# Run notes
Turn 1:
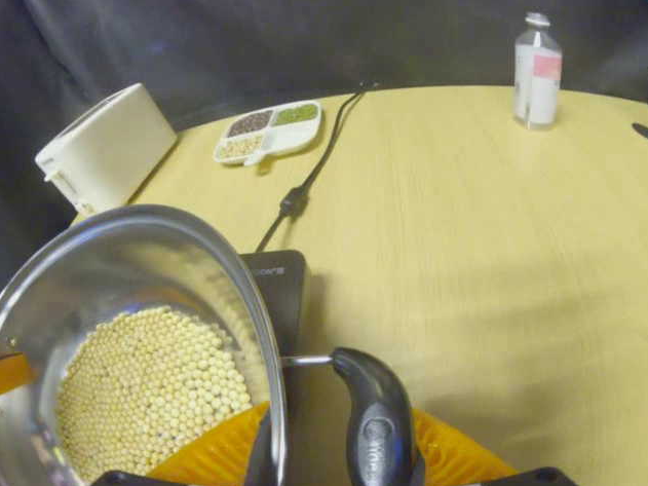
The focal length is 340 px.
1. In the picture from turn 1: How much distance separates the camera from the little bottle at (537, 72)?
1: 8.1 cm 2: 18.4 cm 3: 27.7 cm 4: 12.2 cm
3
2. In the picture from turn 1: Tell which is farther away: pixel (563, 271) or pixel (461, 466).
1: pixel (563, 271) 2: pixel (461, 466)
1
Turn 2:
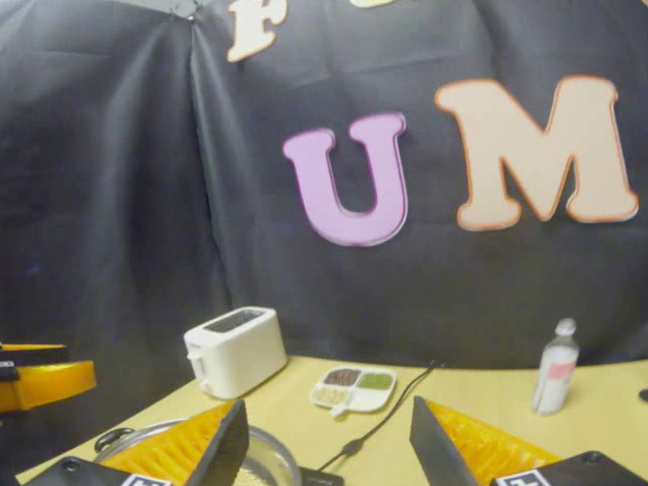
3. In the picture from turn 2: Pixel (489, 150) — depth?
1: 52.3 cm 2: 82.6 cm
1
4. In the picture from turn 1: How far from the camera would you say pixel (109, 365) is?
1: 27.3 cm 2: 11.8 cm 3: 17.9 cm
3
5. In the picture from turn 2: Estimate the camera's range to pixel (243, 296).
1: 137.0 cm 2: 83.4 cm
2
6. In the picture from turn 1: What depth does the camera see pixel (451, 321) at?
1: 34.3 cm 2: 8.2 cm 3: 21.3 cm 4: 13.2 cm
3
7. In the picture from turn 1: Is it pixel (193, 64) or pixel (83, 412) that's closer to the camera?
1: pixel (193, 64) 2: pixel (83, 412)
2
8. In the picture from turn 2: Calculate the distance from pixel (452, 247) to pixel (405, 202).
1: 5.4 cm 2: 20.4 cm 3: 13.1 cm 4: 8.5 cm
3
